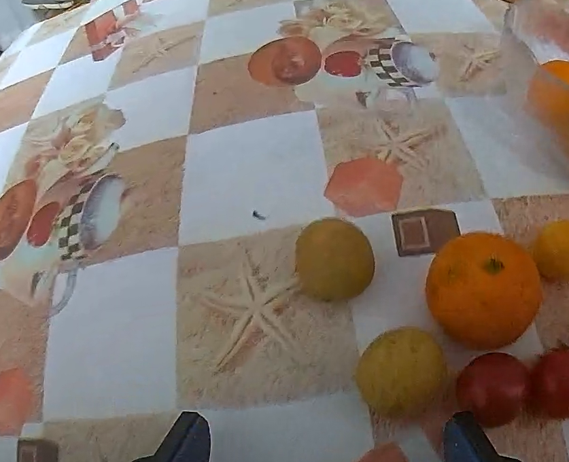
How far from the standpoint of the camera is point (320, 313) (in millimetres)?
140

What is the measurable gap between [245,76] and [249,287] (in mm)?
131

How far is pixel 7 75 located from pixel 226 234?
304 millimetres

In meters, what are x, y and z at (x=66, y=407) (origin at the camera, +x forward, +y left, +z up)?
(0.135, 0.086, -0.063)

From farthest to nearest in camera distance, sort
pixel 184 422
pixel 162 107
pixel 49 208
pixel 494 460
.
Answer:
pixel 162 107
pixel 49 208
pixel 184 422
pixel 494 460

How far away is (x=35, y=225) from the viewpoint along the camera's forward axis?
0.191m

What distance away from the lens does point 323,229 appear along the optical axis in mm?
132

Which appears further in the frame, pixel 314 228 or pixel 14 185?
pixel 14 185

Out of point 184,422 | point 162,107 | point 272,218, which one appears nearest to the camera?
point 184,422

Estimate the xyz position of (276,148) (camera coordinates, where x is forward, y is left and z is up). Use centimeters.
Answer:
(18.7, 0.4, 3.7)

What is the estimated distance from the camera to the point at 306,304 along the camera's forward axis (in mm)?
143

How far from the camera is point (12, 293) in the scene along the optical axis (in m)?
0.170

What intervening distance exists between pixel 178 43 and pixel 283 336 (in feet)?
0.723

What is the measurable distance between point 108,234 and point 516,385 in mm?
170

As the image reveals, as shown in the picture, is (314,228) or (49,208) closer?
(314,228)

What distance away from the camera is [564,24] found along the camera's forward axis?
0.575 ft

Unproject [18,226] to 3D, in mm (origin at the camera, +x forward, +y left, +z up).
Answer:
(194, 143, 9)

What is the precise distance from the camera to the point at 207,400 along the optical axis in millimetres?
129

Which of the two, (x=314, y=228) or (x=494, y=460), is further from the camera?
(x=314, y=228)

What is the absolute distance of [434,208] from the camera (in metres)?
0.157

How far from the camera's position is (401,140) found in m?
0.179

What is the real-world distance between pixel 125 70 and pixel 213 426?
0.763 feet

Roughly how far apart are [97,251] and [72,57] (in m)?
0.211
